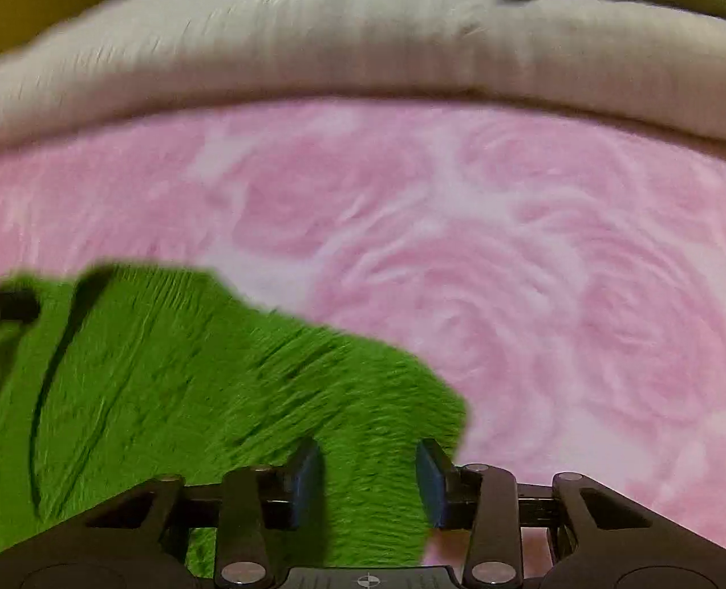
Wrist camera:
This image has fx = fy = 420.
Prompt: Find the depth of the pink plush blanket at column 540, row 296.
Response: 7.6 inches

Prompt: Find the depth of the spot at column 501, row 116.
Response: 11.7 inches

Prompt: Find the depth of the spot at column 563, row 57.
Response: 10.9 inches

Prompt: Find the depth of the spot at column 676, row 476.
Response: 5.1 inches

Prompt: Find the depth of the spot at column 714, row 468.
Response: 5.0 inches

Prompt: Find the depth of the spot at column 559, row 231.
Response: 8.6 inches

